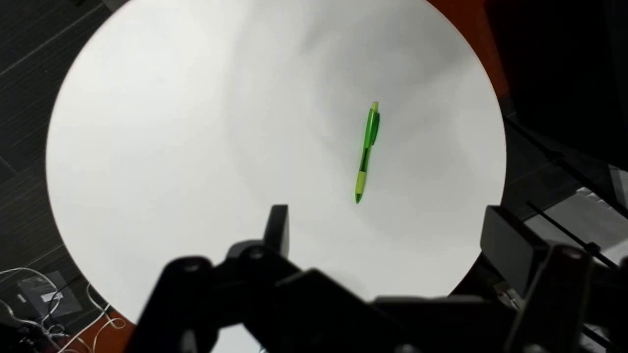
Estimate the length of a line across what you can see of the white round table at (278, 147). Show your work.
Real size ≈ 57.7 cm
Opposite edges: (47, 167), (503, 129)
Size in the image = √((503 − 47)² + (167 − 129)²) = 458 px
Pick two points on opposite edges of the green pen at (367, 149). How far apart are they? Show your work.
Real size ≈ 13.4 cm
Opposite edges: (358, 203), (376, 102)
Size in the image = √((376 − 358)² + (203 − 102)²) = 103 px
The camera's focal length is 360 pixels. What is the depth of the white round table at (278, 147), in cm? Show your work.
Distance from the camera = focal length × real size ÷ size in the image = 360 × 57.7 ÷ 458 = 45.4 cm
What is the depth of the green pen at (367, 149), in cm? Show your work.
Distance from the camera = focal length × real size ÷ size in the image = 360 × 13.4 ÷ 103 = 46.8 cm
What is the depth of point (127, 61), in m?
0.393
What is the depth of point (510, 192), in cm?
135.0
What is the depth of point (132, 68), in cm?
39.6
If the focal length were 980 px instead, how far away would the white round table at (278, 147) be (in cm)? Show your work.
Distance from the camera = focal length × real size ÷ size in the image = 980 × 57.7 ÷ 458 = 123.5 cm
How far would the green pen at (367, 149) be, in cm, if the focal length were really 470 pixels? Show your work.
Distance from the camera = focal length × real size ÷ size in the image = 470 × 13.4 ÷ 103 = 61.1 cm
